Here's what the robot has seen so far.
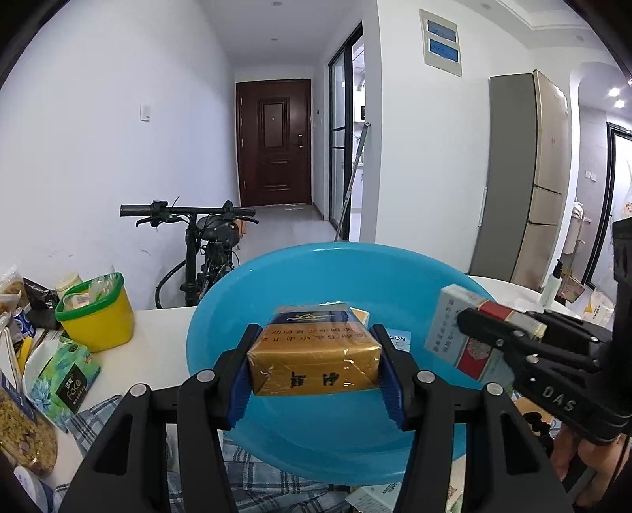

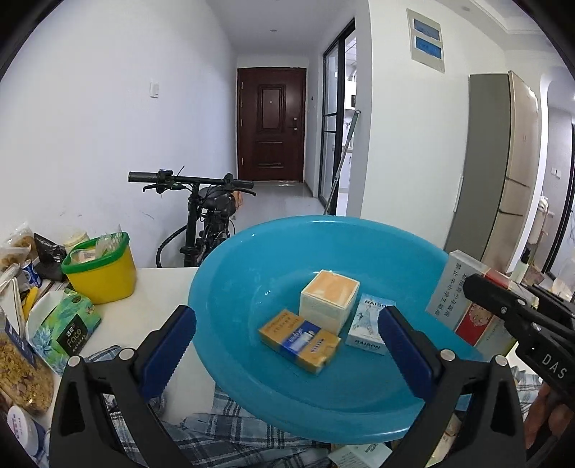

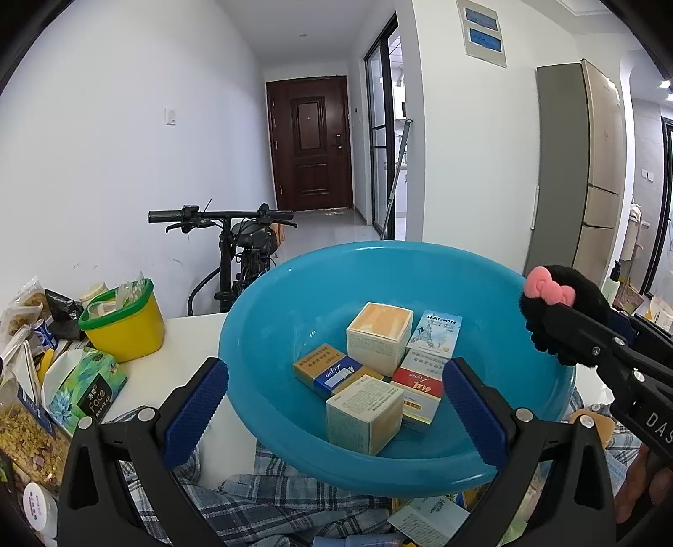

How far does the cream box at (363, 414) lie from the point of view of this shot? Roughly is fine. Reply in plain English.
From where the picture was taken, the cream box at (363, 414) is about 172mm away.
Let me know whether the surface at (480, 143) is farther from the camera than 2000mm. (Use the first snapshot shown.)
No.
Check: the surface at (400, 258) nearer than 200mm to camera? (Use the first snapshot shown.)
No.
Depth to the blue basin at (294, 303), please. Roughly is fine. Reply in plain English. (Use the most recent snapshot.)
The blue basin at (294, 303) is at a depth of 311mm.
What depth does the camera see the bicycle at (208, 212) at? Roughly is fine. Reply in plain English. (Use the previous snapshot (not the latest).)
The distance between the lens and the bicycle at (208, 212) is 1191mm.
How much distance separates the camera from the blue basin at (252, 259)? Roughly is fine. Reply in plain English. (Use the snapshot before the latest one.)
Seen from the camera, the blue basin at (252, 259) lies at a depth of 302mm.
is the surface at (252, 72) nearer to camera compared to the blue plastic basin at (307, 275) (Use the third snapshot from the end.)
No.
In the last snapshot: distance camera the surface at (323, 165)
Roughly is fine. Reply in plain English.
In camera coordinates, the surface at (323, 165) has a depth of 3644mm.
